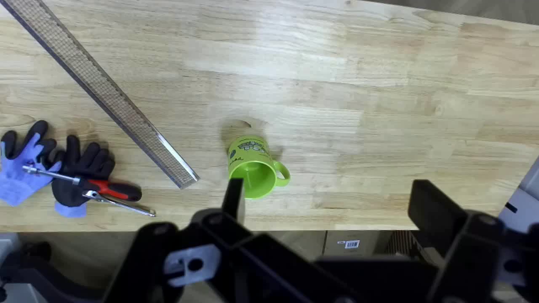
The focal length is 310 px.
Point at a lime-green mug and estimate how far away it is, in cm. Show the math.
Location: (262, 175)
Edge pixels: (233, 141), (271, 190)
Size in the image = √((271 - 233)² + (190 - 141)²) = 62 px
Physical size ≈ 11.7 cm
Distance from the camera = focal length × physical size / size in the image = 310 × 11.7 / 62 = 58.5 cm
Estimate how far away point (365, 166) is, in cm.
68.1
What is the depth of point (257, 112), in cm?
57.8
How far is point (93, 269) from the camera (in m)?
1.66
